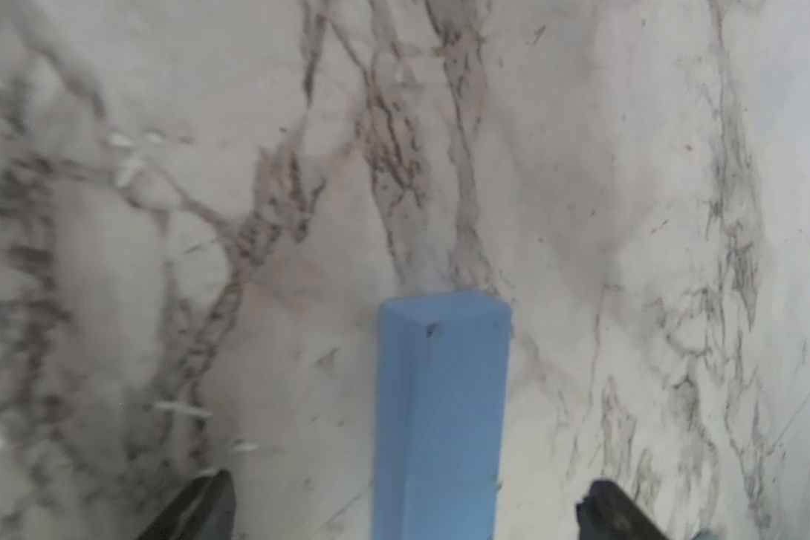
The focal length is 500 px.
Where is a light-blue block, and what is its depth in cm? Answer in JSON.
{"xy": [444, 363], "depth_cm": 10.7}
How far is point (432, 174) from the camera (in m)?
0.119
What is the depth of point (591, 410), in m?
0.168
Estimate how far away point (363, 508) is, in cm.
12.3
